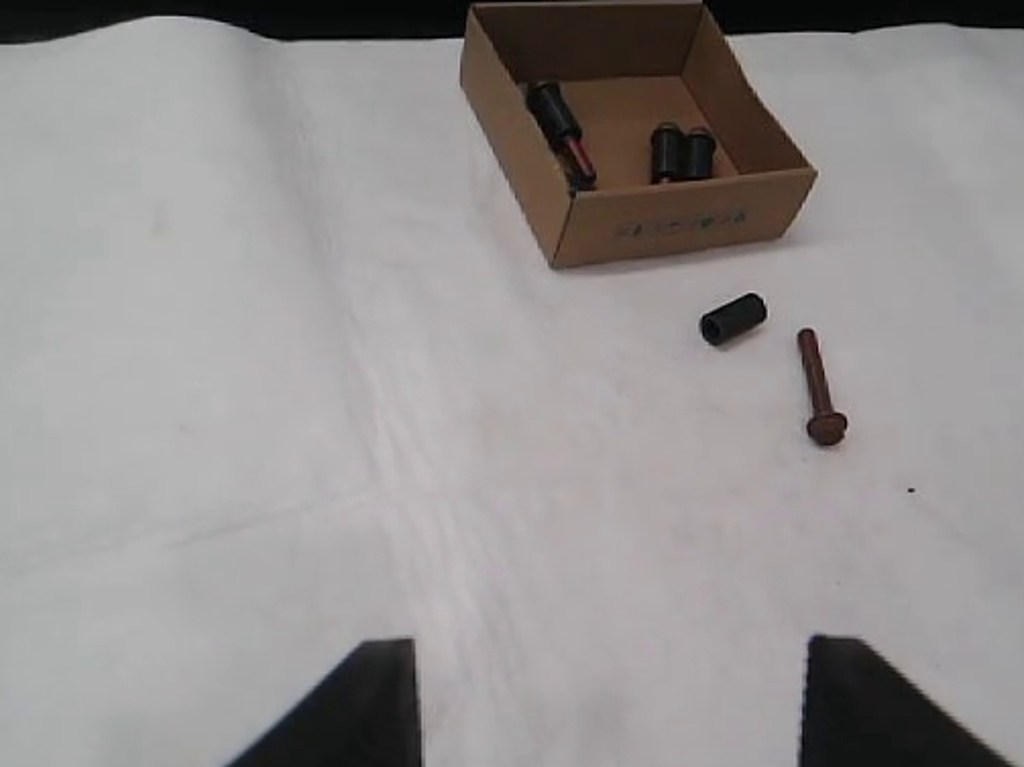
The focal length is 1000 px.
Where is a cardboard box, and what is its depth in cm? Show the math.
Location: (636, 66)
Endpoints: (488, 139), (763, 106)
Apparent size = sqrt((763 - 488)^2 + (139 - 106)^2) = 277 px
Real size ≈ 16.4 cm
Depth = focal length * real size / apparent size = 1000 * 16.4 / 277 = 59.2 cm
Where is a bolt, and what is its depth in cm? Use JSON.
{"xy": [827, 426], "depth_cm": 51.0}
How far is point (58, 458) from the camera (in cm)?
41.4
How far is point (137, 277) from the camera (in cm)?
46.9
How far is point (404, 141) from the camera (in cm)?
56.4
